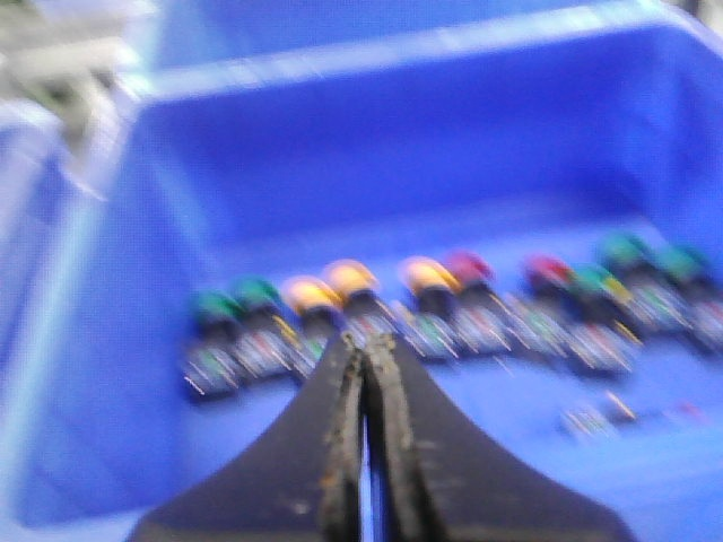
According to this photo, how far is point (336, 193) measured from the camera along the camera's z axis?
18.17 inches

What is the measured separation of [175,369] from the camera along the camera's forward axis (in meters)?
0.367

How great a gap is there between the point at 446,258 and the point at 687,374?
19.1cm

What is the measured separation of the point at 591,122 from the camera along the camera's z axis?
448 millimetres

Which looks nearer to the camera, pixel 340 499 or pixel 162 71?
pixel 340 499

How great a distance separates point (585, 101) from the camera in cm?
43.4

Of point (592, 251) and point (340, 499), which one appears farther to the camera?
point (592, 251)

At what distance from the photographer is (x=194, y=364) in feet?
1.266

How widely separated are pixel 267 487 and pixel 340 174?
396 millimetres

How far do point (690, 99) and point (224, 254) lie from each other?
38.4cm

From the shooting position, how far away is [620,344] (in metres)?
0.376

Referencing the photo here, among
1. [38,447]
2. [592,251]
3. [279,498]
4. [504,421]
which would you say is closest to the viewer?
[279,498]

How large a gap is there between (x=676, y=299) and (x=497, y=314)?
12.5cm

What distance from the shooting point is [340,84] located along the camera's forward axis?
0.399 metres

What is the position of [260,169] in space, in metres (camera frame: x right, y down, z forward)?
(-0.080, -0.062, 0.438)

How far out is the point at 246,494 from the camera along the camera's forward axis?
0.061 meters

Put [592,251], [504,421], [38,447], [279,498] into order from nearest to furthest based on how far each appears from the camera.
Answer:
[279,498] < [38,447] < [504,421] < [592,251]

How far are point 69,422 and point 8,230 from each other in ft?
0.434

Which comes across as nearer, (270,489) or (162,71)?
(270,489)

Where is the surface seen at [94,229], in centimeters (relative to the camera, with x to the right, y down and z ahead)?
(-14.3, -1.0, 29.9)

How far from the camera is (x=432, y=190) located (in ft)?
1.550

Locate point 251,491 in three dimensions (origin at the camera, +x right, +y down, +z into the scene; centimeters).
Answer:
(-1.2, 2.7, 6.2)

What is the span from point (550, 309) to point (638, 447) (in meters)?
0.210
